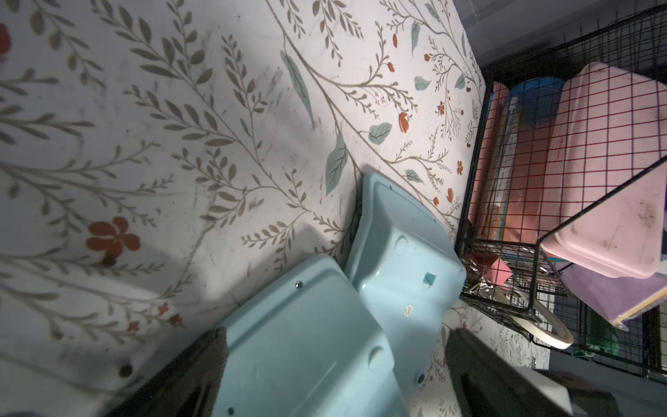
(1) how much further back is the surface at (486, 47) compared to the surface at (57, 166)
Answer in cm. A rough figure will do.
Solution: Roughly 25 centimeters.
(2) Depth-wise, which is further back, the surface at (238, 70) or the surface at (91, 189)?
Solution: Farther: the surface at (238, 70)
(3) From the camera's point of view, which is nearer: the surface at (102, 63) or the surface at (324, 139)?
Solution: It looks like the surface at (102, 63) is nearer.
